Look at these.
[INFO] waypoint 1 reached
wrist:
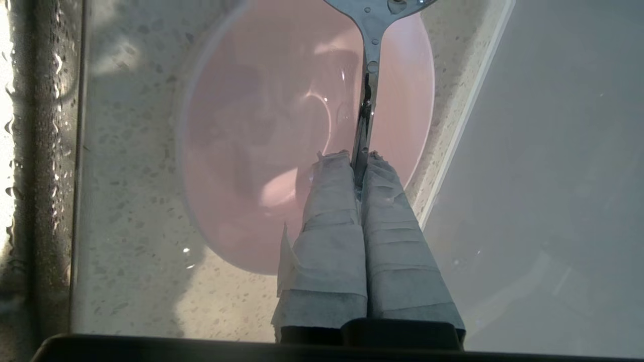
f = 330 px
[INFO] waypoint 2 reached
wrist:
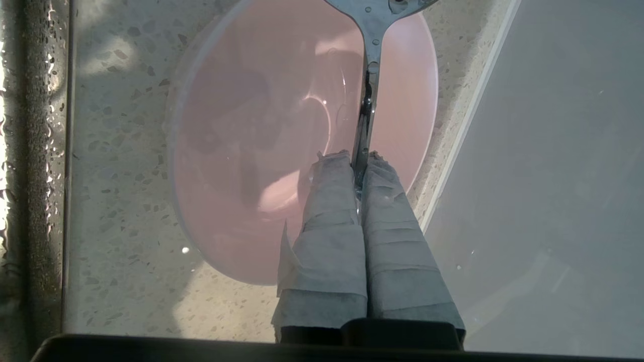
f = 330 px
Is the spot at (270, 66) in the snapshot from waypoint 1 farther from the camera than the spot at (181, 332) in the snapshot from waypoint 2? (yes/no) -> No.
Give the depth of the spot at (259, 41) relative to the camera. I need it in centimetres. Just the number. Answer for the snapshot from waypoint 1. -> 14.2
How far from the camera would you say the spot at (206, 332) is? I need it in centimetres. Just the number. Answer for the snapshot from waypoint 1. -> 19.5
